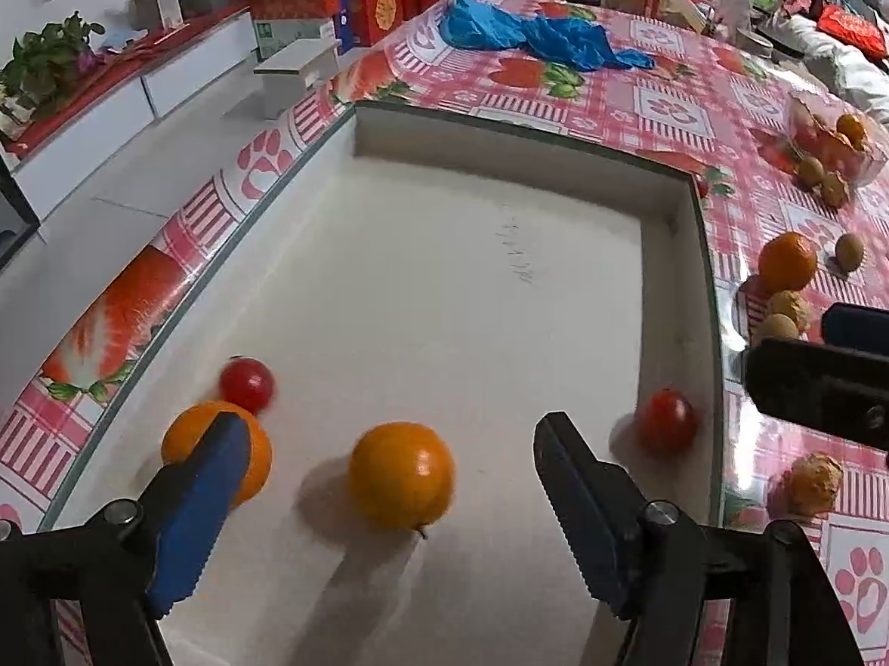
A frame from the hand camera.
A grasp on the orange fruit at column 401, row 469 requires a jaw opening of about 0.032 m.
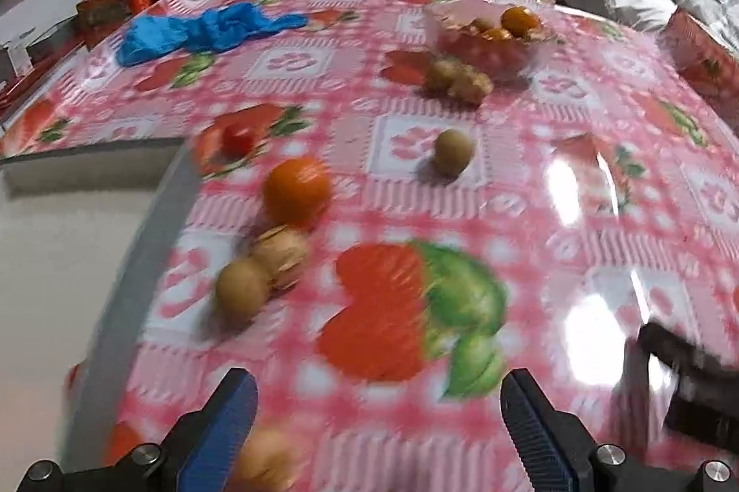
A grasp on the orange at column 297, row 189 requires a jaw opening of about 0.034 m.
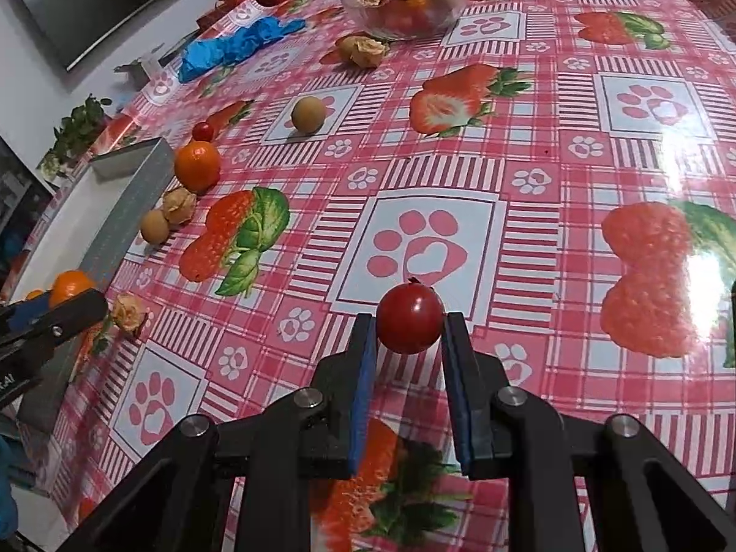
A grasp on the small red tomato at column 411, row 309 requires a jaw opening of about 0.023 m.
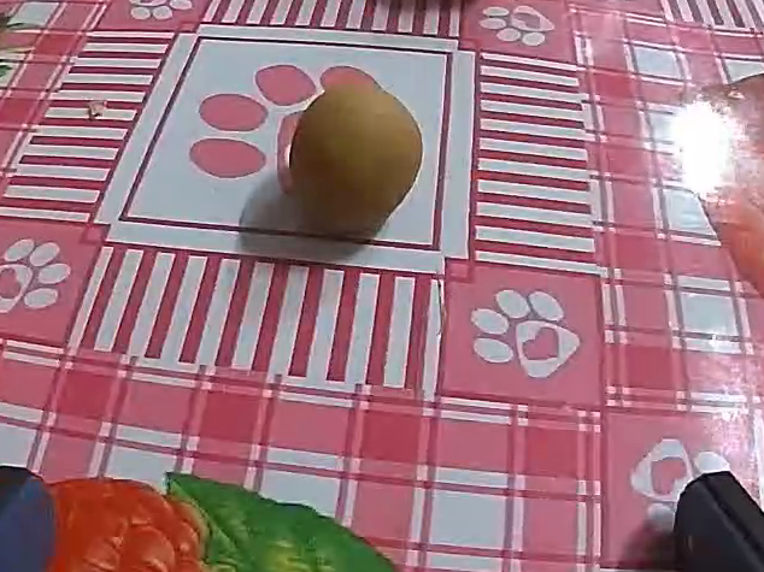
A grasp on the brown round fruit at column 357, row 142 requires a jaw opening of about 0.024 m.
